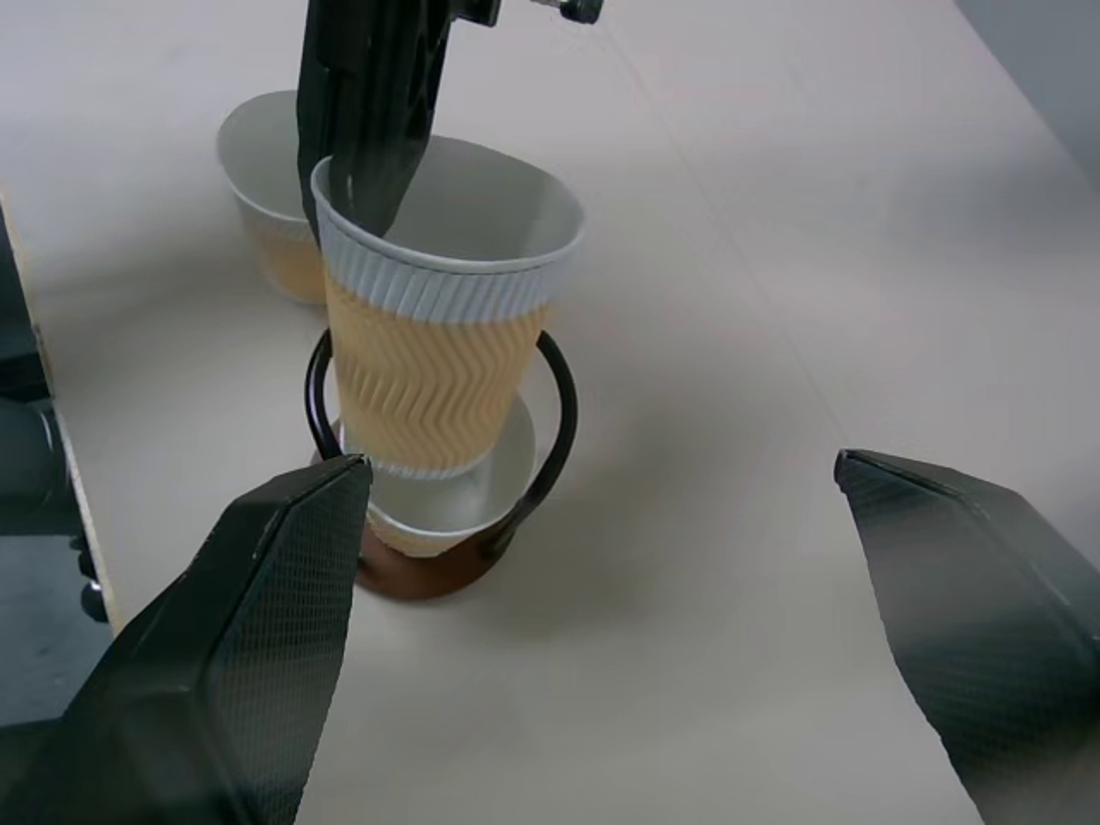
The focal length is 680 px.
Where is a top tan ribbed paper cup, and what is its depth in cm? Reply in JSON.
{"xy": [437, 301], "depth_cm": 16.2}
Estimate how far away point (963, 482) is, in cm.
8.0
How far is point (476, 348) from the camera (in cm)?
17.8
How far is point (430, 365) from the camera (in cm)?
18.1
